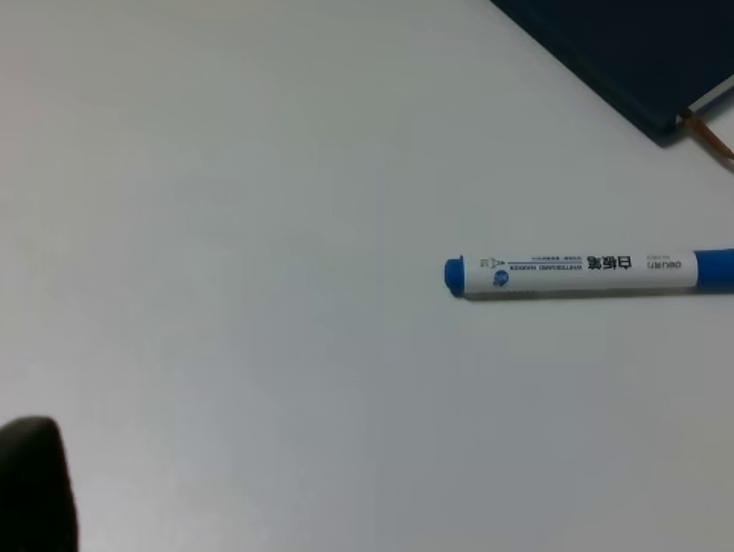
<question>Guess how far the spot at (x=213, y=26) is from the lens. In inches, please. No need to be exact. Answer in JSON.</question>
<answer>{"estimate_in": 19}</answer>
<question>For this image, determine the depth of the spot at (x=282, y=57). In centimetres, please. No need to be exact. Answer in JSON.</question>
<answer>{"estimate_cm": 47}</answer>
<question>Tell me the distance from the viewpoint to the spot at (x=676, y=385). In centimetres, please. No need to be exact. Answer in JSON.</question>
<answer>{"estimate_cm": 36}</answer>
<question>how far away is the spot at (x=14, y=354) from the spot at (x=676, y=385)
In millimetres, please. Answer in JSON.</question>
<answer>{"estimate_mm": 267}</answer>
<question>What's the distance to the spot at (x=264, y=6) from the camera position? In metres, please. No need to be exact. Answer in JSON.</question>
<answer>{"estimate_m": 0.49}</answer>
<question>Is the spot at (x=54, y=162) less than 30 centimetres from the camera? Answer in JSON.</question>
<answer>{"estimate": false}</answer>
